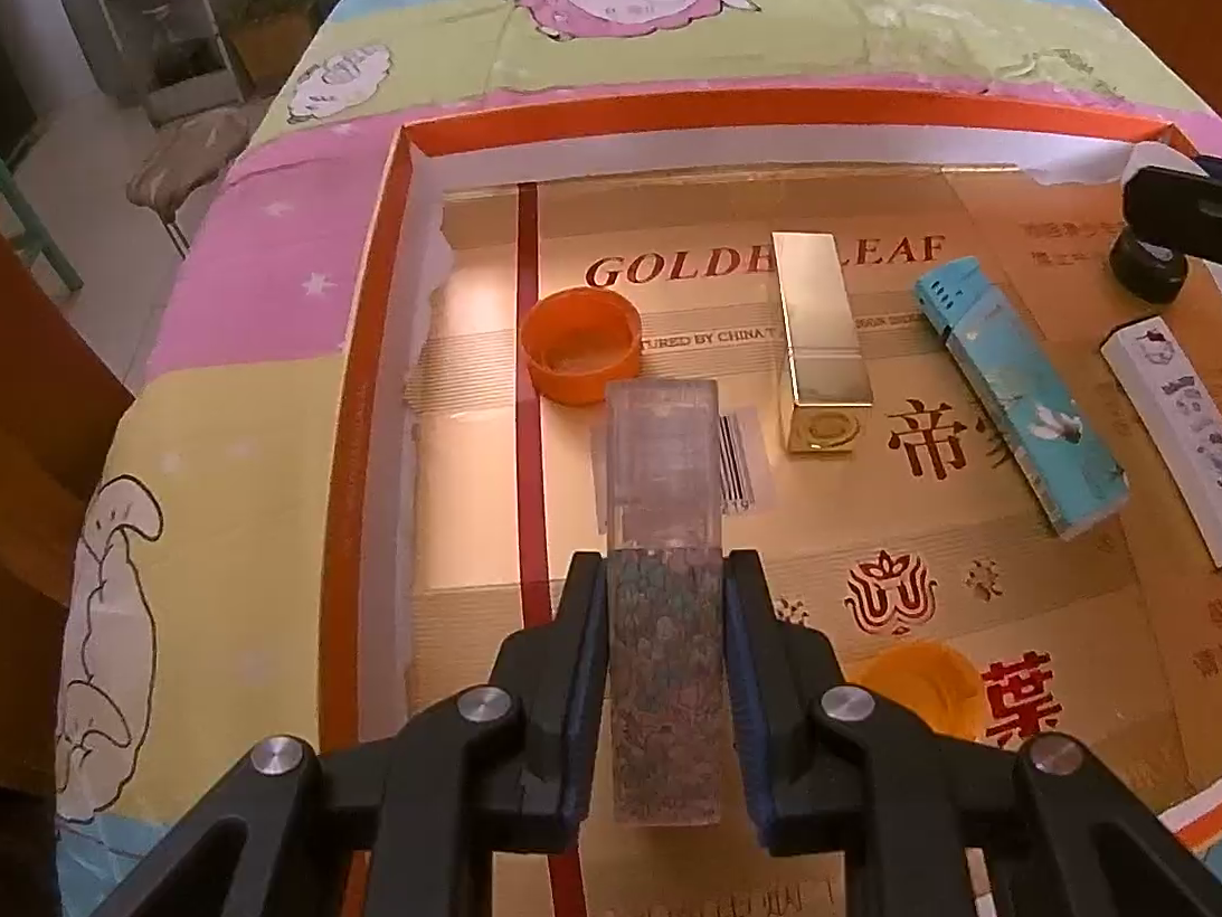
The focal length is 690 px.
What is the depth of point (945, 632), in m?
0.139
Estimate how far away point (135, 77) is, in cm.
133.0
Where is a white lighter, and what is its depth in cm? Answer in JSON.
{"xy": [1187, 436], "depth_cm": 15.2}
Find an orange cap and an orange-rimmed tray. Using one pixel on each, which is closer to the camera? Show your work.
Orange cap: at (581, 347), depth ≈ 17.7 cm
Orange-rimmed tray: at (363, 397), depth ≈ 14.6 cm
Comparison: 14.6 < 17.7
Answer: orange-rimmed tray
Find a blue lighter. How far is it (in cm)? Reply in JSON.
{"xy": [1017, 403], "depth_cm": 15.7}
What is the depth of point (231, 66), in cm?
135.2
